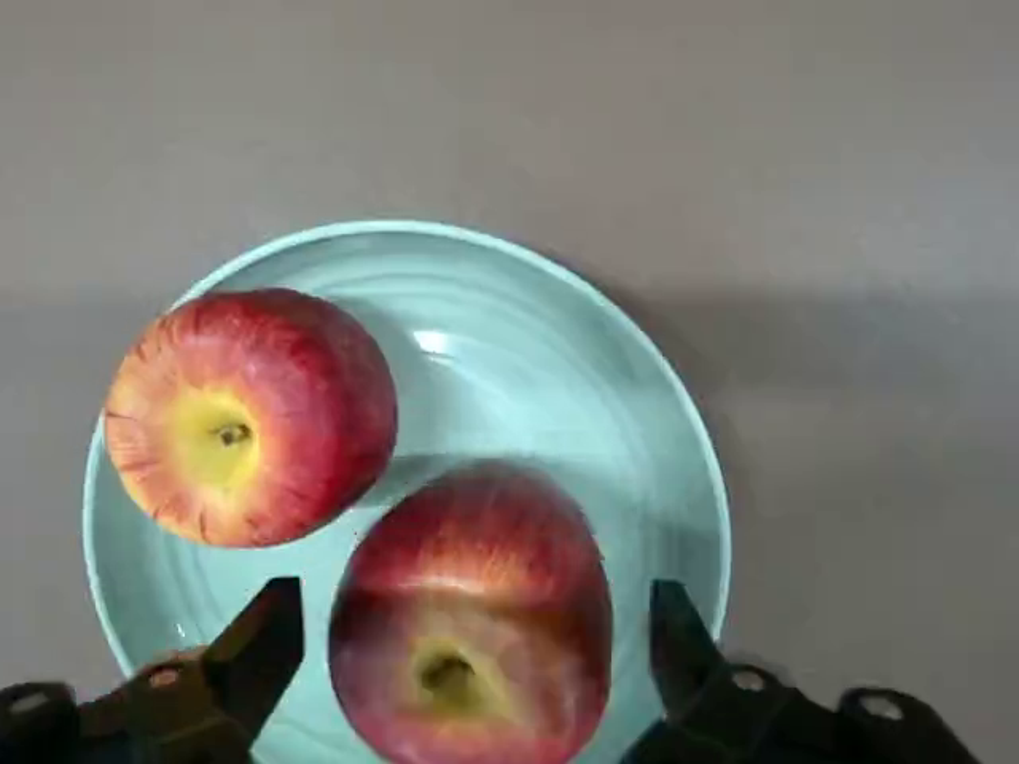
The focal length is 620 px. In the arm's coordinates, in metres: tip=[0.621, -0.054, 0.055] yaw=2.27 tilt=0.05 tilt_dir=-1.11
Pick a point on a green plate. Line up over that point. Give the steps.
Green plate: pixel (637, 414)
Where the gripper would land: (479, 591)
Offset right in the picture ~ 0.043 m
Offset up in the picture ~ 0.041 m
Picture right, in the arm's axes = (cos(yaw), sin(yaw)) = (cos(2.27), sin(2.27)) = (-0.644, 0.765)
Picture up, in the arm's axes = (-sin(yaw), cos(yaw)) = (-0.765, -0.644)
Move = offset right * picture right + offset up * picture up = 0.043 * (-0.644, 0.765) + 0.041 * (-0.765, -0.644) = (-0.059, 0.006) m
Goal = tip + move = (0.621, -0.054) + (-0.059, 0.006) = (0.562, -0.048) m
Length of the move = sqrt((-0.059)**2 + 0.006**2) = 0.059 m
Lined up to begin with (within 0.02 m)? 0.059 >= 0.02, so no
